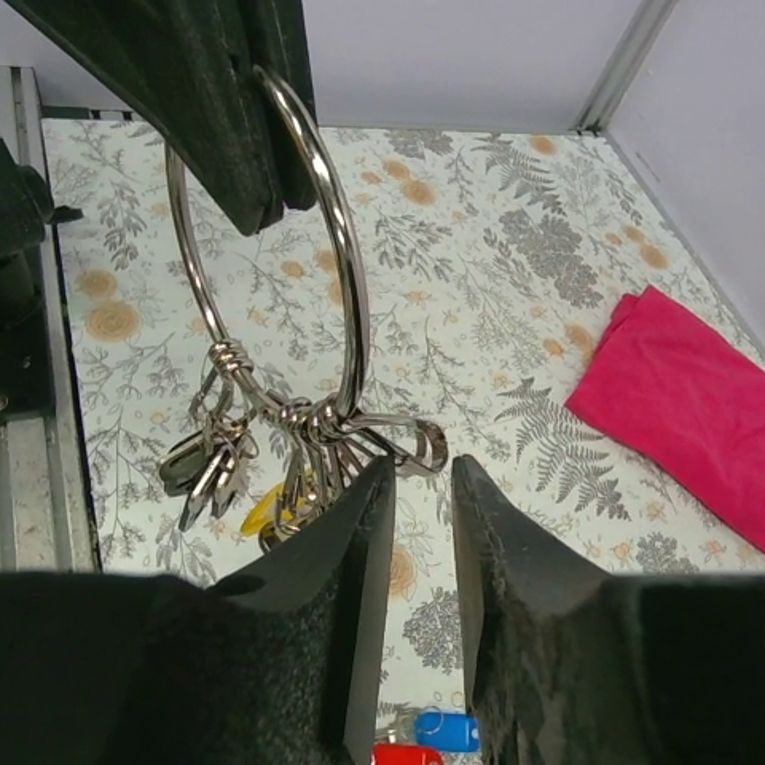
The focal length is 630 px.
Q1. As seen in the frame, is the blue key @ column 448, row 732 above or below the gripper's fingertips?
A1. below

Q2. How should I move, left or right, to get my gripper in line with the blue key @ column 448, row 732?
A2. right

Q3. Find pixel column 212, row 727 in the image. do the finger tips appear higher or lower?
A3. higher

